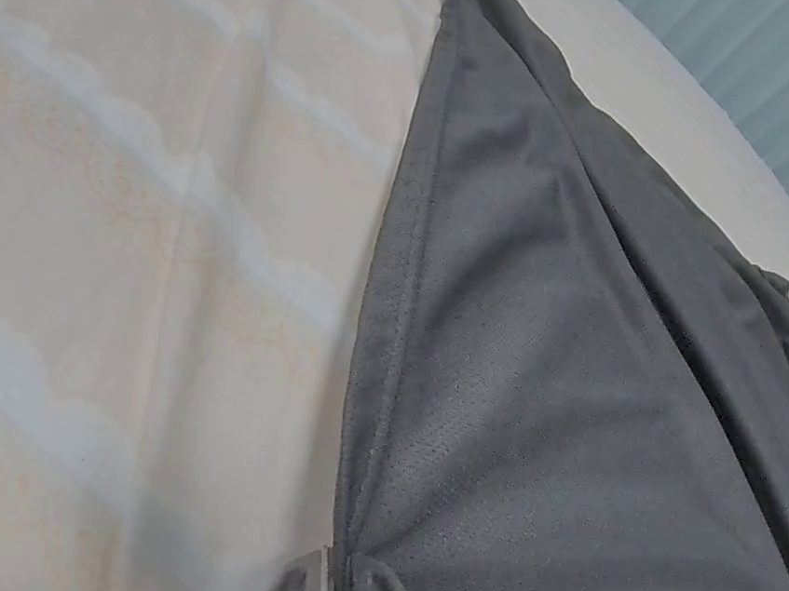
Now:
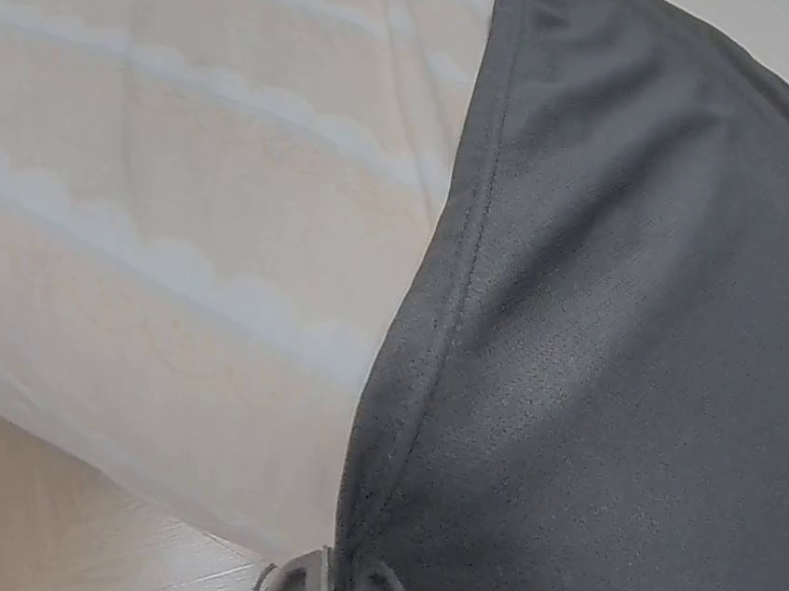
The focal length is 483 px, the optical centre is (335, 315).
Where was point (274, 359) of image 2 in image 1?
out of view
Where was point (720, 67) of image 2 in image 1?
[616, 169]
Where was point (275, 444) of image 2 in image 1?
out of view
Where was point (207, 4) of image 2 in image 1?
out of view
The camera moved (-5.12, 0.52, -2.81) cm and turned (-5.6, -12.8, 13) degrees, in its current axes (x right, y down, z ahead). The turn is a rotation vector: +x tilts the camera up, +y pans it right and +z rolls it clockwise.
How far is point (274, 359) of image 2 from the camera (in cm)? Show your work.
Same point in image 1: out of view, so can't triangulate
Depth ≈ 13.6 cm
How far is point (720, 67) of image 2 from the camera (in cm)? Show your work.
Same point in image 1: (616, 169)
Lens distortion: too large to triangulate
Depth ≈ 23.8 cm
